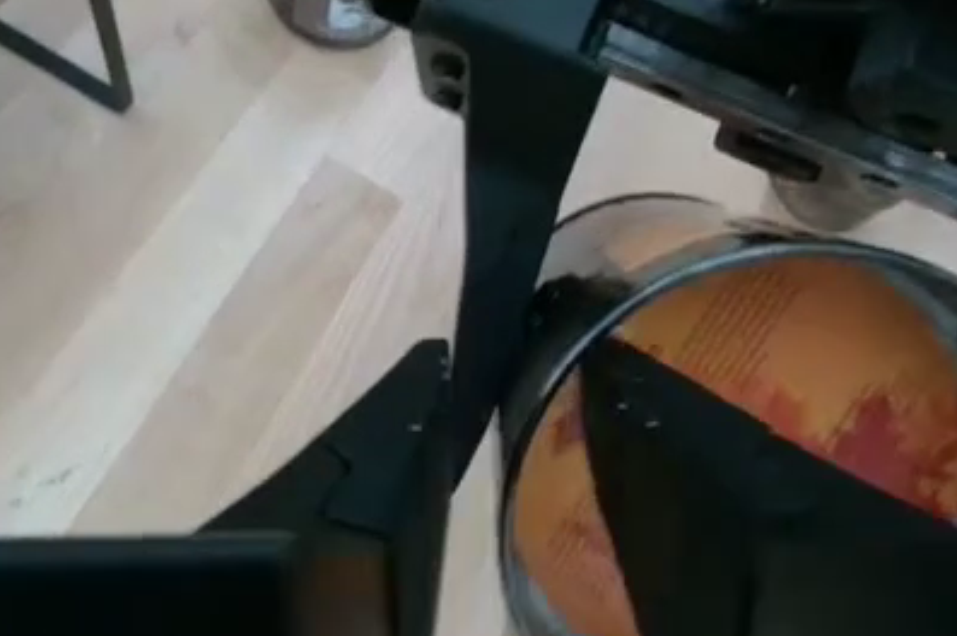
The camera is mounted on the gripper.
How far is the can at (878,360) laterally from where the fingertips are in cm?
5.7 centimetres right.
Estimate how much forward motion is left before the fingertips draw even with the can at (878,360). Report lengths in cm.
Roughly 0.7 centimetres.
